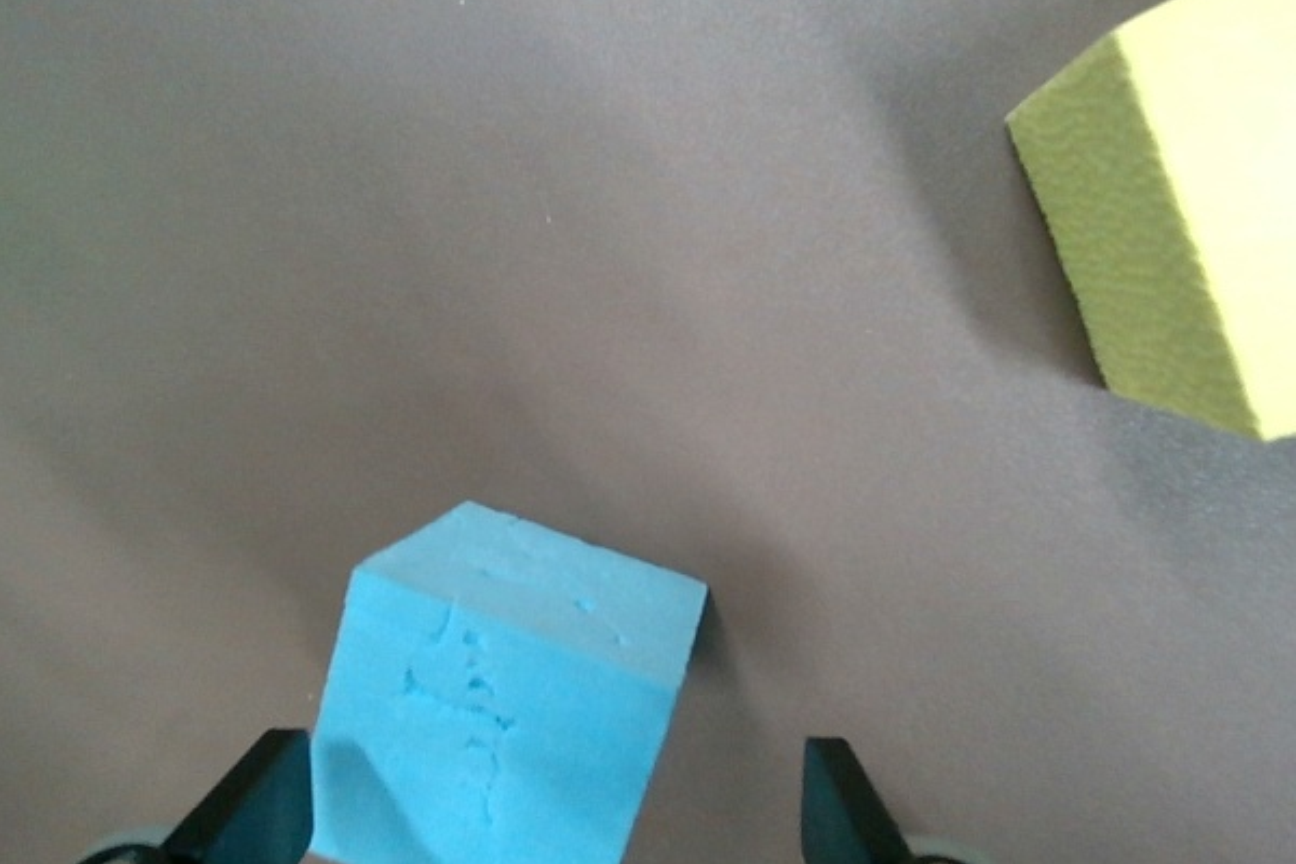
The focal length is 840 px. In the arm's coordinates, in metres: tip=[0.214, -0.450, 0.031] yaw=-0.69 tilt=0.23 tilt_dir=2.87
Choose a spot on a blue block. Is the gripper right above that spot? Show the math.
Blue block: pixel (508, 724)
Going straight down, the gripper lands at: (559, 779)
Gap right in the image ≈ -0.004 m
Gap up in the image ≈ 0.019 m
Image right, in the arm's axes = (cos(yaw), sin(yaw)) = (cos(-0.69), sin(-0.69)) = (0.771, -0.637)
Image up, in the arm's axes = (-sin(yaw), cos(yaw)) = (0.637, 0.771)
Move = gap right · image right + gap up · image up = -0.004 · (0.771, -0.637) + 0.019 · (0.637, 0.771) = (0.009, 0.017) m
Target = tip + move = (0.214, -0.450) + (0.009, 0.017) = (0.223, -0.433) m
Distance to move = √(0.009² + 0.017²) = 0.019 m
Lined up (within 0.02 m)? 0.019 < 0.02, so yes
